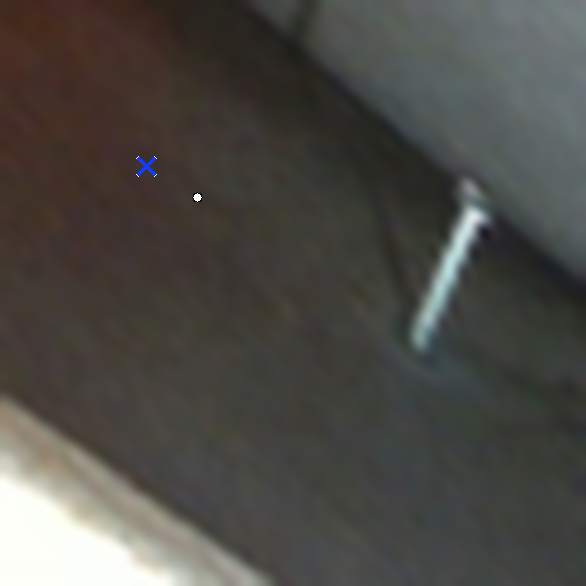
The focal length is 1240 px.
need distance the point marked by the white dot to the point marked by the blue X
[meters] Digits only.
0.010
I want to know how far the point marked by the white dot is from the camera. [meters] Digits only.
0.233
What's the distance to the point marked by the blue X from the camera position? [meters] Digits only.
0.229
